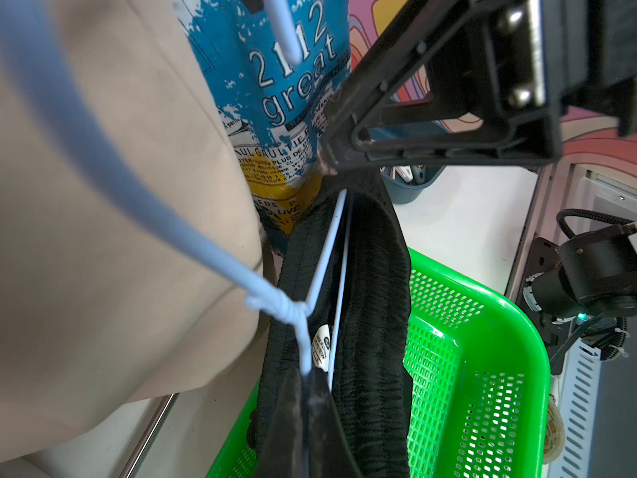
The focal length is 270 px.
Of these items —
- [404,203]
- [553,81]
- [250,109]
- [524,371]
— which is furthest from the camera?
[404,203]

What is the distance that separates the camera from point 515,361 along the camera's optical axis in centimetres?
31.8

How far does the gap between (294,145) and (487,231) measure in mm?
424

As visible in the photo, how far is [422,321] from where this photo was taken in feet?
1.322

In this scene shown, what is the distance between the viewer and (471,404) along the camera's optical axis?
339 mm

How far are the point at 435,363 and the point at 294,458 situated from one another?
1.229ft

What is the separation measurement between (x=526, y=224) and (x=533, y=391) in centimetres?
31.1

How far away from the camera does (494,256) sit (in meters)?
0.463

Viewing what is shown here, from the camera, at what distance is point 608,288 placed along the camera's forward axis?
315mm

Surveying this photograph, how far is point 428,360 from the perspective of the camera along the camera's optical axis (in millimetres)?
380

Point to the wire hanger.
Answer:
(173, 244)

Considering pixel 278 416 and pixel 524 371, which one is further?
pixel 524 371

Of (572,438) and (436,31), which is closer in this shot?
(436,31)

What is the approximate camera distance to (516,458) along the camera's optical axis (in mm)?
268

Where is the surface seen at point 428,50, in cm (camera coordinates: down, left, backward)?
(-6.4, -3.9, -9.9)

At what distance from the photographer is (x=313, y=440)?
0.065m

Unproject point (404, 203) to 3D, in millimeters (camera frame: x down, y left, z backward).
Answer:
(-61, -154, -498)

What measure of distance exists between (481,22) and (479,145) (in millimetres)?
38
